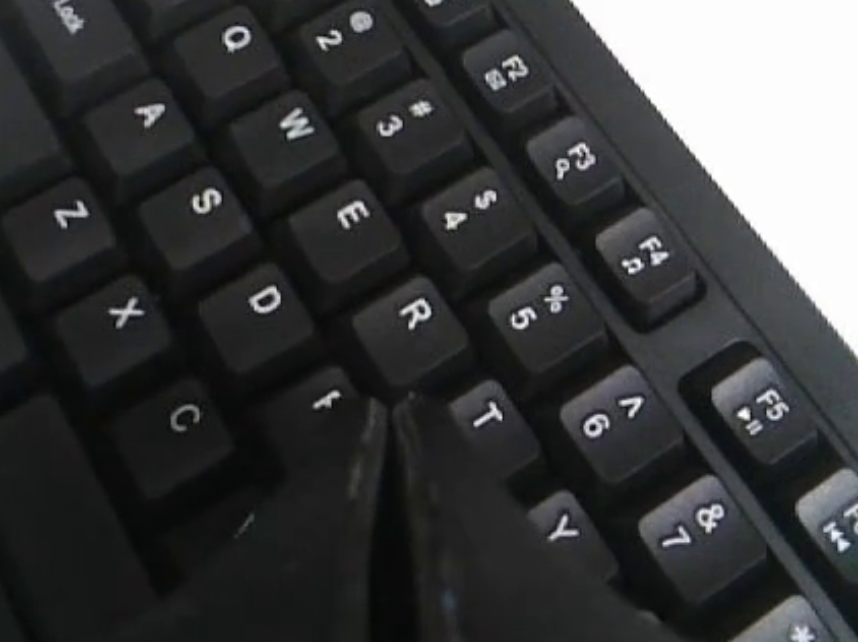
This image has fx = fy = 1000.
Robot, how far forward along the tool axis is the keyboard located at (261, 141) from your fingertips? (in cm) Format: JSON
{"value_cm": 5.7}

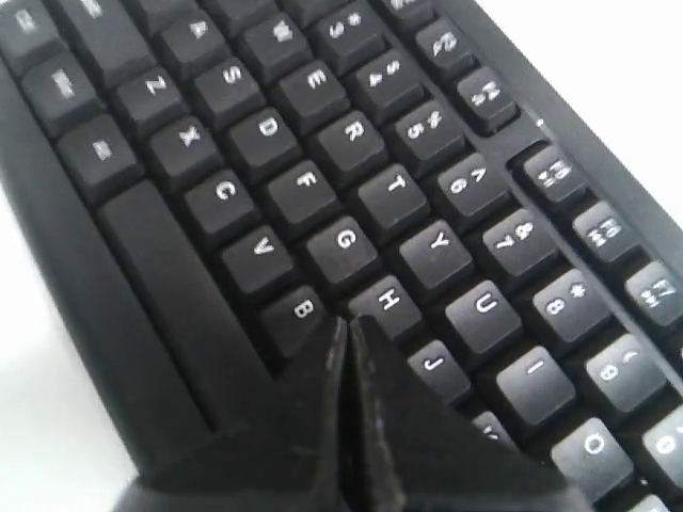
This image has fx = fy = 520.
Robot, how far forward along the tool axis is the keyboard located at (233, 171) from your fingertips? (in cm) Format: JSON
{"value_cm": 3.5}

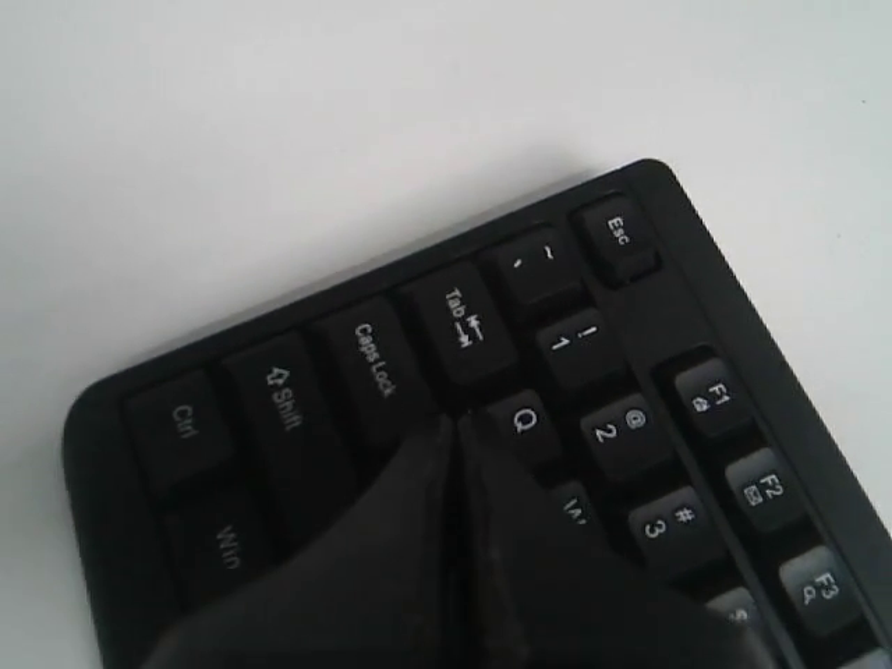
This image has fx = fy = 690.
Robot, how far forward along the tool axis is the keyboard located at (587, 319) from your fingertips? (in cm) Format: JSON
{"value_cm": 2.6}

